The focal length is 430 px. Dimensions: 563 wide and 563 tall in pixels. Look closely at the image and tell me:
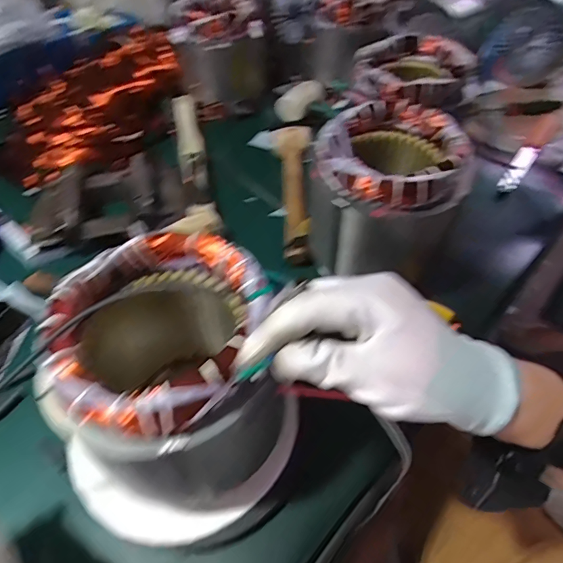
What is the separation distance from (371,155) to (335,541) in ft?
1.276

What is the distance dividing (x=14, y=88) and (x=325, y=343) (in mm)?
821

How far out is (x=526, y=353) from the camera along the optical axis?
1.356 m

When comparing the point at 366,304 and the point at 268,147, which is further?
the point at 268,147

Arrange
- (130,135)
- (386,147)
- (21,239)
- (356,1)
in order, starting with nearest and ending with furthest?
(386,147) → (21,239) → (130,135) → (356,1)

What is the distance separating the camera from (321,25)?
29.14 inches

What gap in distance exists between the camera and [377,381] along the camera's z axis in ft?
0.718

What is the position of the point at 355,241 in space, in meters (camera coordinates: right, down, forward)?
(0.074, -0.040, 0.425)

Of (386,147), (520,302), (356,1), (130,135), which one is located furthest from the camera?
(520,302)

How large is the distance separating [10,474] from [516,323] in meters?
1.321

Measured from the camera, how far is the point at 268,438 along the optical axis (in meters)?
0.324

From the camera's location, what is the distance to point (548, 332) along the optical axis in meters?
1.244

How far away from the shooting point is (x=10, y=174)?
0.674m

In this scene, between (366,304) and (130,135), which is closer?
(366,304)

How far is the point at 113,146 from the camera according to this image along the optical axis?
67.7 centimetres

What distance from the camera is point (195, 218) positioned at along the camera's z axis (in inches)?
21.10

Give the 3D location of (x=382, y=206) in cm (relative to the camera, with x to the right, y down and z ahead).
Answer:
(9.2, -6.8, 38.9)

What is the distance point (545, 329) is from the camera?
4.090 ft

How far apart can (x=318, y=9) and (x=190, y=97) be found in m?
0.268

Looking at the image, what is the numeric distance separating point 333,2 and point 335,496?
2.487 ft

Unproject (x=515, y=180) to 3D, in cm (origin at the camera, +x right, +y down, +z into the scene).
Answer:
(31.4, -13.6, 57.5)

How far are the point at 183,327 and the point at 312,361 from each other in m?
0.183

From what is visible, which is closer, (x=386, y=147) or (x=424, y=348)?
(x=424, y=348)
